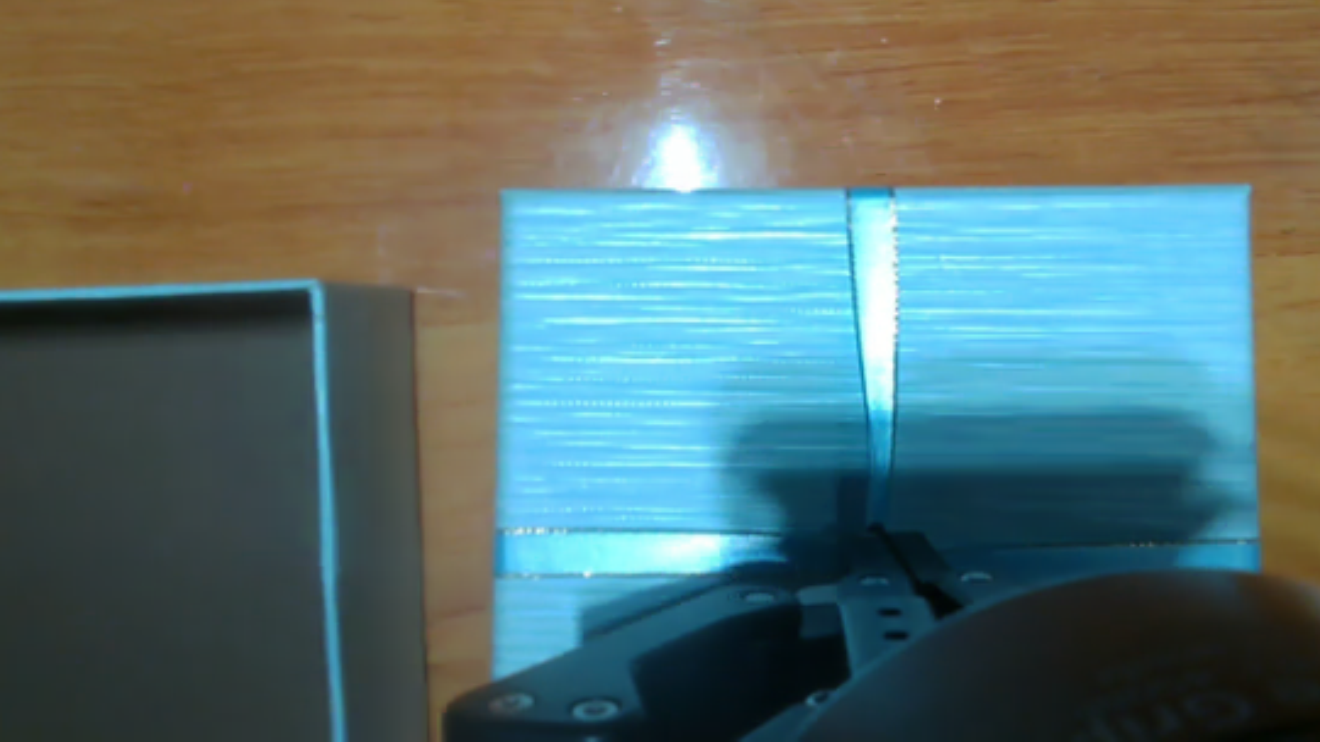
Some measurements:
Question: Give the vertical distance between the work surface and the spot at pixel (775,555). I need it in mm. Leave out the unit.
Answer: 164

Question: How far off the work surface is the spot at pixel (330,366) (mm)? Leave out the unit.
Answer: 71

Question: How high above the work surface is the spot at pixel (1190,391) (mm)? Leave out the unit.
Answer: 163

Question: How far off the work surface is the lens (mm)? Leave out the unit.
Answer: 328

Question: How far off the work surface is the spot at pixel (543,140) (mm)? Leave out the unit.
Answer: 0

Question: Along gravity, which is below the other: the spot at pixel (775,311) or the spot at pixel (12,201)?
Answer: spot at pixel (12,201)

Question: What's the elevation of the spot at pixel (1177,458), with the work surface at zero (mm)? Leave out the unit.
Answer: 164

